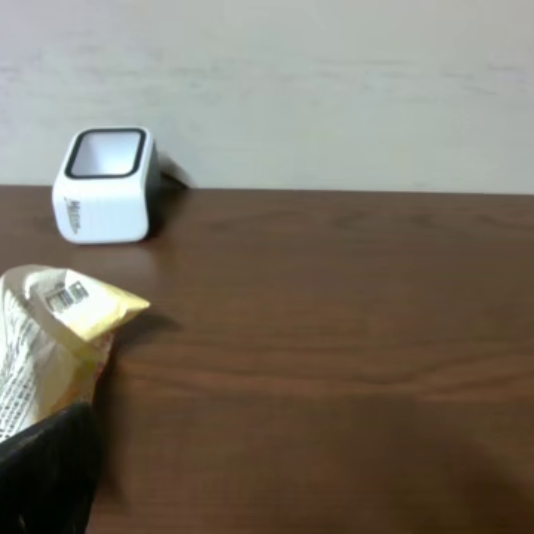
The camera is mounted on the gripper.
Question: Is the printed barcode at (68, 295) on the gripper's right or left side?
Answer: left

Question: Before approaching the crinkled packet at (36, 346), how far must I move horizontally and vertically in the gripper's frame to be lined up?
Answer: left: 15.9 centimeters, then down: 7.3 centimeters

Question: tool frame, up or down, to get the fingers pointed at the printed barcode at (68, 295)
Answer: down

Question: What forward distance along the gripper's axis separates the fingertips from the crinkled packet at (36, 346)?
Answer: 13.9 centimeters

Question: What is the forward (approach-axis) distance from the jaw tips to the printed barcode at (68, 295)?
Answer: 20.7 centimeters

